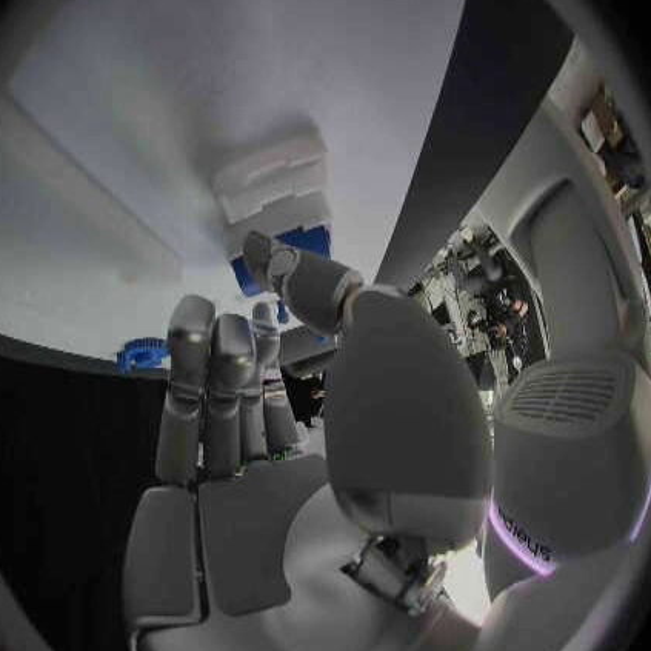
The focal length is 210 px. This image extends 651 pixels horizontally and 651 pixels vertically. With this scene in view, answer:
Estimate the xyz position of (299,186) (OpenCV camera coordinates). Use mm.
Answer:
(-12, -57, 97)

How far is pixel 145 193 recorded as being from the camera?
68 mm

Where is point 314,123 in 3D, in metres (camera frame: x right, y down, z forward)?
(-0.003, -0.074, 0.078)

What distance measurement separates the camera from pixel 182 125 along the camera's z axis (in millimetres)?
55

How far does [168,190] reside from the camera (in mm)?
74

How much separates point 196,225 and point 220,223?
1.5cm

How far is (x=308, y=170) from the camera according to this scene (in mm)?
93

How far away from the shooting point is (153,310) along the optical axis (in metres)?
0.149

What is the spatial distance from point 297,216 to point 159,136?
0.277 ft

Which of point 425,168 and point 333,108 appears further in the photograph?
point 425,168

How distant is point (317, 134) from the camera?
0.274 feet

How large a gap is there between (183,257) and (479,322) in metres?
2.678

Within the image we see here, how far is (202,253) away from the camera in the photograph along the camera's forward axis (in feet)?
0.401

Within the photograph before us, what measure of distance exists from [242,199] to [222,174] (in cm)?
1.4

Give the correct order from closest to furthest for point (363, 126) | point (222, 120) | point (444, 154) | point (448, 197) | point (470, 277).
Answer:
1. point (222, 120)
2. point (363, 126)
3. point (444, 154)
4. point (448, 197)
5. point (470, 277)

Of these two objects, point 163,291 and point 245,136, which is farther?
point 163,291

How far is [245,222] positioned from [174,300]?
3.98 inches

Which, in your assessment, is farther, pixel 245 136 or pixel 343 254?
pixel 343 254

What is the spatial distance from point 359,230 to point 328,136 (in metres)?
0.081

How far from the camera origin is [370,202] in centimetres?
13.6

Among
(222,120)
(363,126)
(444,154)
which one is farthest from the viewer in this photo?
(444,154)

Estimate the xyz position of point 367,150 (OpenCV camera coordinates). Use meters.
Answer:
(0.024, -0.077, 0.098)

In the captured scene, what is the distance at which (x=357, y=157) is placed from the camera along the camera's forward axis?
0.332 ft
